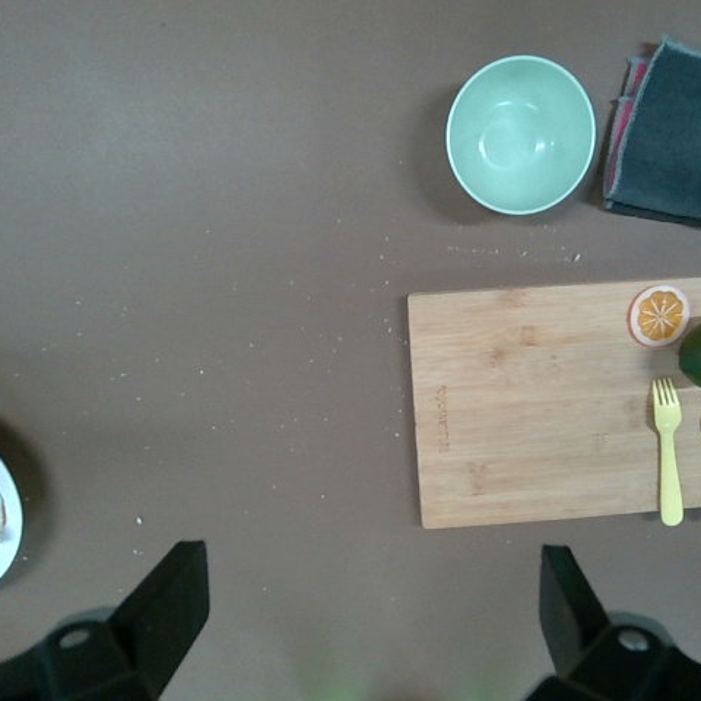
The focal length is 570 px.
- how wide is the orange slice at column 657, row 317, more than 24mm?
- yes
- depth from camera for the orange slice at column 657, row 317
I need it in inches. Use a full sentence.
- Along the camera's viewing axis, the orange slice at column 657, row 317 is 20.5in out.
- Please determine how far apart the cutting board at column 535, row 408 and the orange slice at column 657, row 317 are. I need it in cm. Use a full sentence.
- The Euclidean distance from the cutting board at column 535, row 408 to the orange slice at column 657, row 317 measures 14.0cm.
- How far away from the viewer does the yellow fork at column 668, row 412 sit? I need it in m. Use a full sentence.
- From where the picture was taken, the yellow fork at column 668, row 412 is about 0.535m away.
